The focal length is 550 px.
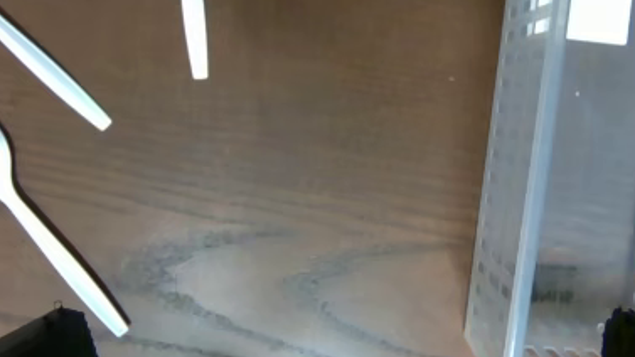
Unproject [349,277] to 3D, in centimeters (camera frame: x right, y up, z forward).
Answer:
(2.0, -5.9, 33.2)

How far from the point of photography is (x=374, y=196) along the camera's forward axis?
0.326 metres

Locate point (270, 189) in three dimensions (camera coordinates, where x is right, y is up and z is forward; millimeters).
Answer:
(-27, -6, 320)

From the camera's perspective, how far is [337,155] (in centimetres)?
32.1

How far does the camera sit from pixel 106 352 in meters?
0.327

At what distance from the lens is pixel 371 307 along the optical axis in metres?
0.336

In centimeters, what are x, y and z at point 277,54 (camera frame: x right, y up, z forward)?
(-2.3, 7.1, 31.0)

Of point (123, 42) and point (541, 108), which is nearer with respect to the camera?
point (541, 108)

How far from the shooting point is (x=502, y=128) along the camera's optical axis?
30.0 cm

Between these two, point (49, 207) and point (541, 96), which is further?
point (49, 207)

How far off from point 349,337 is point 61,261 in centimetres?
17.2

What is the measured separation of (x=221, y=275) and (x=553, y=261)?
204 mm

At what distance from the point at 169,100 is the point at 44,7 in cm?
8.2

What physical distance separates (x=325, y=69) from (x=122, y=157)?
0.410 ft

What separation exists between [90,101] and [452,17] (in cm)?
21.2

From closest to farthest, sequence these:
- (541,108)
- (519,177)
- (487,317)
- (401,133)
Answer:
(541,108) < (519,177) < (487,317) < (401,133)

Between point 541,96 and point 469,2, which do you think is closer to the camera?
point 541,96

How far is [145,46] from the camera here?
304 millimetres

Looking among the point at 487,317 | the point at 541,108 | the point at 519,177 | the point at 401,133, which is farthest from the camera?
the point at 401,133

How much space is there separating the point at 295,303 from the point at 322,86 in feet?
0.425

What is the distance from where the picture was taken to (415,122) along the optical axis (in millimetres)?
321

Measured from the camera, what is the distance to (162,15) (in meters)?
0.302

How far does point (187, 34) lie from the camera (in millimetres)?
304
